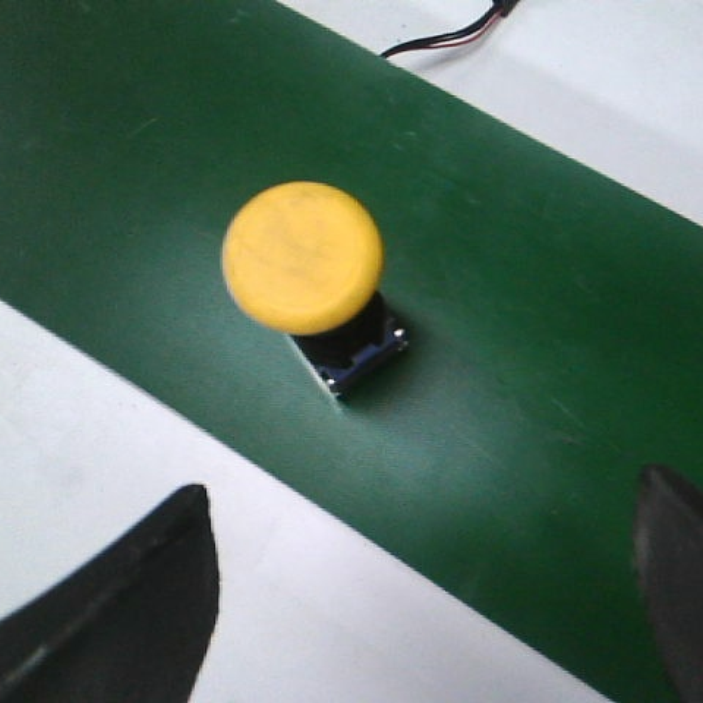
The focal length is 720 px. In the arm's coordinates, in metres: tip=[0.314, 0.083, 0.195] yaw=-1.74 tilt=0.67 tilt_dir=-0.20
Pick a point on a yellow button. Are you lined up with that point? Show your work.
Yellow button: pixel (302, 248)
Spot straight below the gripper: (427, 550)
Gap right in the picture ~ -0.026 m
Gap up in the picture ~ 0.058 m
Picture right, in the arm's axes = (cos(yaw), sin(yaw)) = (cos(-1.74), sin(-1.74)) = (-0.168, -0.986)
Picture up, in the arm's axes = (-sin(yaw), cos(yaw)) = (0.986, -0.168)
Move = gap right * picture right + gap up * picture up = -0.026 * (-0.168, -0.986) + 0.058 * (0.986, -0.168) = (0.062, 0.016) m
New position = tip + move = (0.314, 0.083) + (0.062, 0.016) = (0.376, 0.099) m
Distance to move = sqrt(0.062**2 + 0.016**2) = 0.064 m
Lined up (within 0.02 m)? 0.064 >= 0.02, so no
